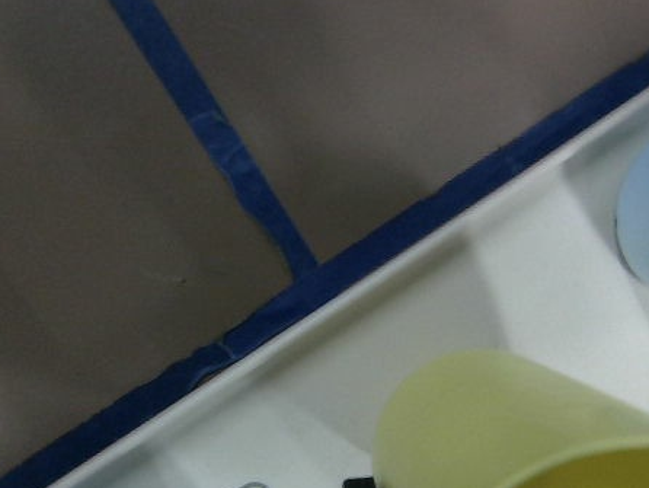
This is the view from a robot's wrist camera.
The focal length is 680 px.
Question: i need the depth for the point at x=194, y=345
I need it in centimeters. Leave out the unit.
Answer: 20.8

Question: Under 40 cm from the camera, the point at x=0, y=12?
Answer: yep

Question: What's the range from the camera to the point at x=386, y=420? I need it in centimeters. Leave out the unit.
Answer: 18.7

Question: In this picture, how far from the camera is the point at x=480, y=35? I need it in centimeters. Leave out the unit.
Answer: 20.7

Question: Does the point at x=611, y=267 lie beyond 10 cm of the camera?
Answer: yep

